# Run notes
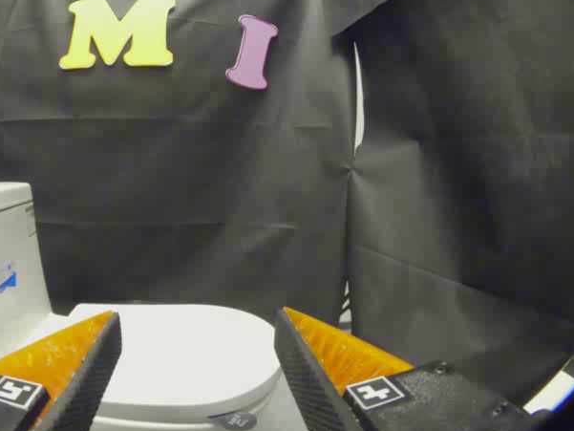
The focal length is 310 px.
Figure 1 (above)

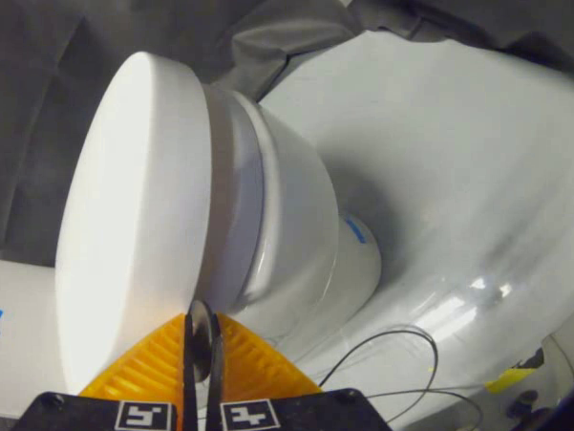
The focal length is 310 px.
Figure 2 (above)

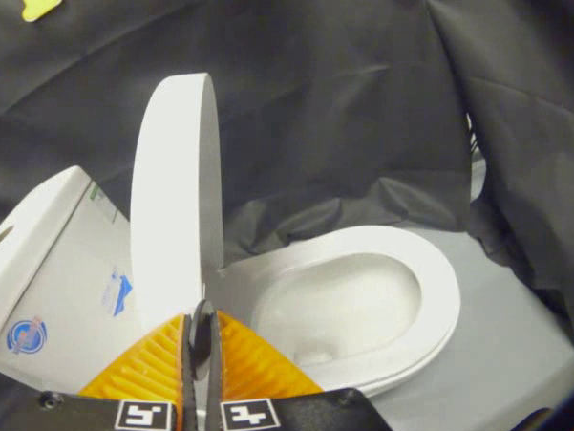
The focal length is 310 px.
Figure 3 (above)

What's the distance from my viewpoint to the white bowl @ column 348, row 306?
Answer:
The white bowl @ column 348, row 306 sits 0.568 m from the camera.
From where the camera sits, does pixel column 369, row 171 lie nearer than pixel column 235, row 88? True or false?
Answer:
False
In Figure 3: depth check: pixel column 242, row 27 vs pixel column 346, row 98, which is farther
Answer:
Of pixel column 242, row 27 and pixel column 346, row 98, the camera is farther from pixel column 346, row 98.
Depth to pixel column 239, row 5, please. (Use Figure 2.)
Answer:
The camera sees pixel column 239, row 5 at a depth of 0.680 m.
